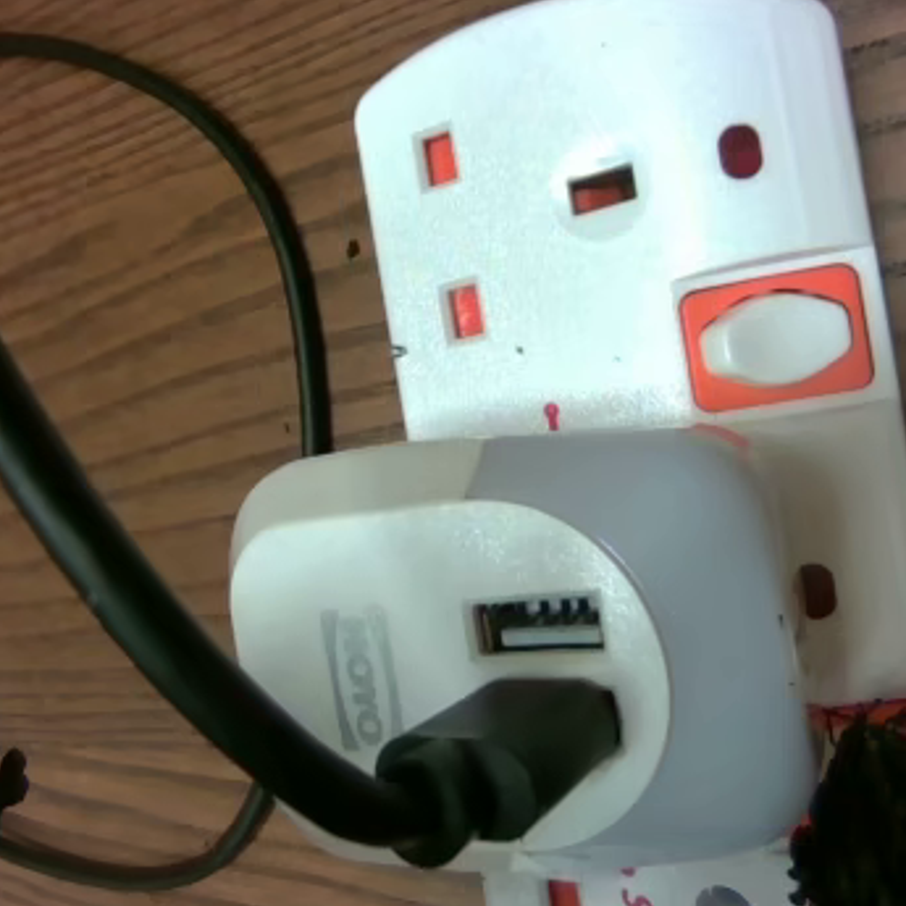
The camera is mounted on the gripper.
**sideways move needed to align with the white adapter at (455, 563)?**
0.4 cm to the right

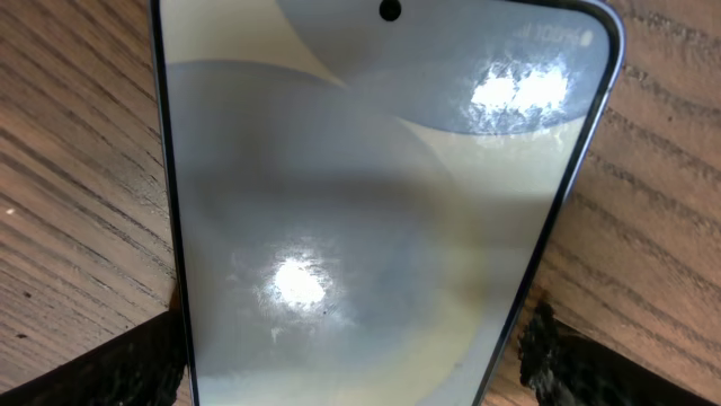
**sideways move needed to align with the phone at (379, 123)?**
0.4 cm to the right

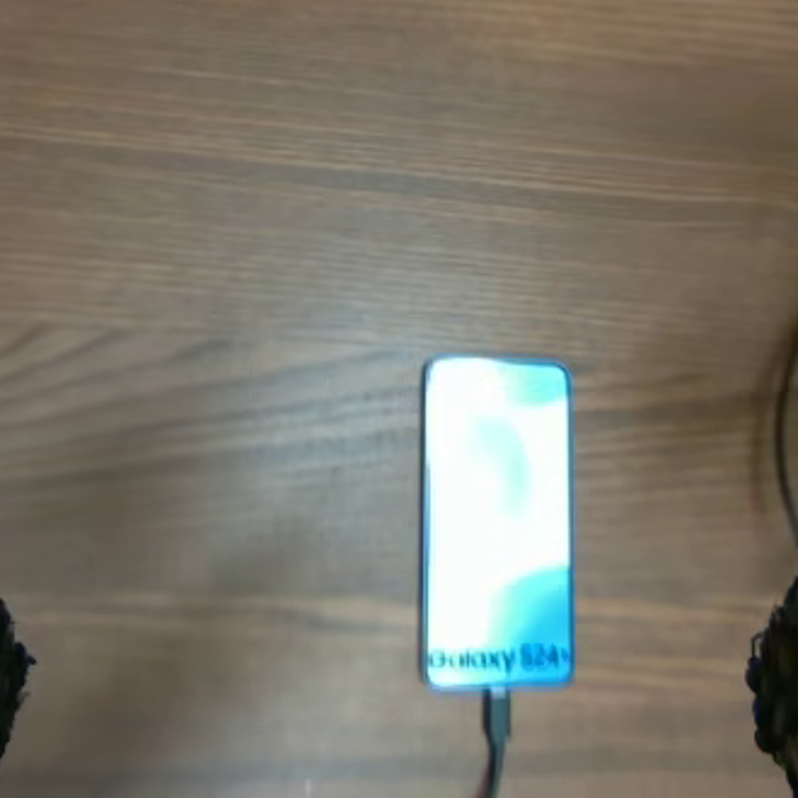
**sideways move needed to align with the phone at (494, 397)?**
4.5 cm to the right

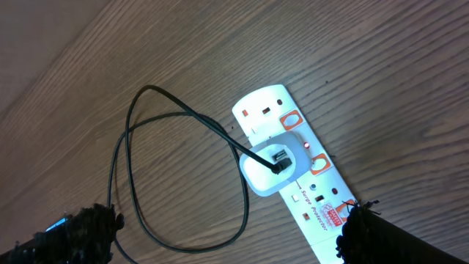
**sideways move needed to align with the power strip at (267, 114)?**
3.8 cm to the right

